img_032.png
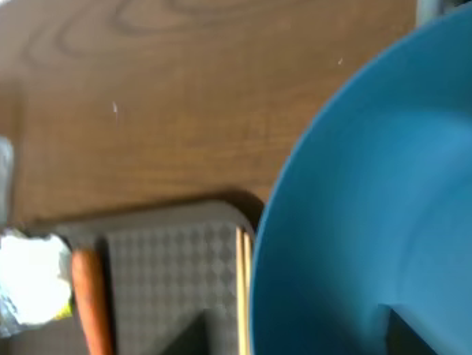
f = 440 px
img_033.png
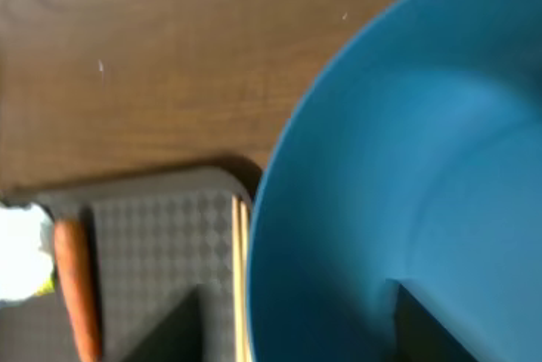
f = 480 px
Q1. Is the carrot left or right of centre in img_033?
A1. left

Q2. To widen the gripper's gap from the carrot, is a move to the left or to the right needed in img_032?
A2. right

